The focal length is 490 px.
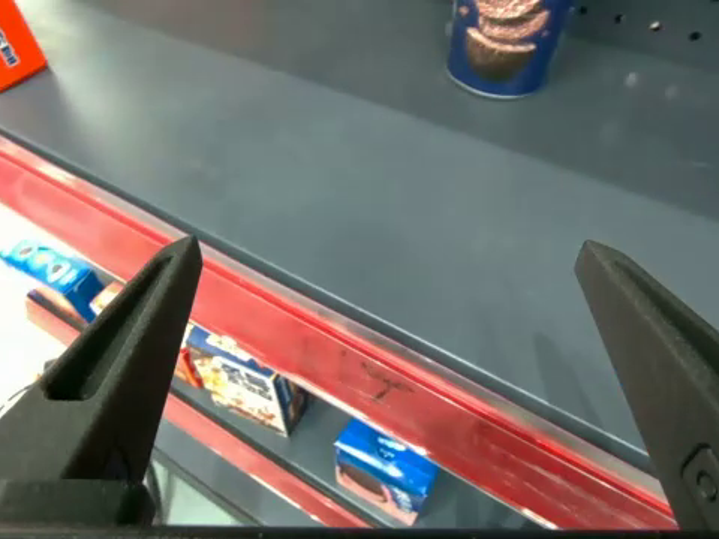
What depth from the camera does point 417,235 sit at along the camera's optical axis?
22.5 cm

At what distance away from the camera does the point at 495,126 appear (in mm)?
266

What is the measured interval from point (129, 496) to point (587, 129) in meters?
0.272

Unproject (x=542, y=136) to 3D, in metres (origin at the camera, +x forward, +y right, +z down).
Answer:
(0.260, 0.097, -0.071)

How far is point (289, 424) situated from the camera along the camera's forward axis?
0.464 metres

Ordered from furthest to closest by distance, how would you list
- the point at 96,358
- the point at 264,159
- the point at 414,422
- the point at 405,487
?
1. the point at 405,487
2. the point at 264,159
3. the point at 414,422
4. the point at 96,358

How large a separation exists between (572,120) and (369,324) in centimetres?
16.7

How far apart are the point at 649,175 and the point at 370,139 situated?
141mm

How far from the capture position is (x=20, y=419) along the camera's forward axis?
0.071m

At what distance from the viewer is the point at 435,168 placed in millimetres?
250

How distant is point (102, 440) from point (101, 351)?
19 millimetres

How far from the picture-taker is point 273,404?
1.401 feet

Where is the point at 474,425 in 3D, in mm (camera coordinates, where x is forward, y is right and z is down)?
(186, 43, 59)

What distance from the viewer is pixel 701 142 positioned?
254 millimetres

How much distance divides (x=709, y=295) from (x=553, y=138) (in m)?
0.107

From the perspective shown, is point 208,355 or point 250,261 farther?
point 208,355

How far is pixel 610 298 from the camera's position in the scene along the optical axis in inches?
4.28

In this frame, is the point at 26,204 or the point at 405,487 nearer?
the point at 26,204

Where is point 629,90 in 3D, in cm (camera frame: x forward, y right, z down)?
(28.0, 15.6, -10.3)

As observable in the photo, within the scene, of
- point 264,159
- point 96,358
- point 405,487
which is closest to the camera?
point 96,358

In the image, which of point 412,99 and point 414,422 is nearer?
point 414,422

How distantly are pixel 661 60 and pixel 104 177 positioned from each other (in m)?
0.327

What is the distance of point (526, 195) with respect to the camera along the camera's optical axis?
0.777ft
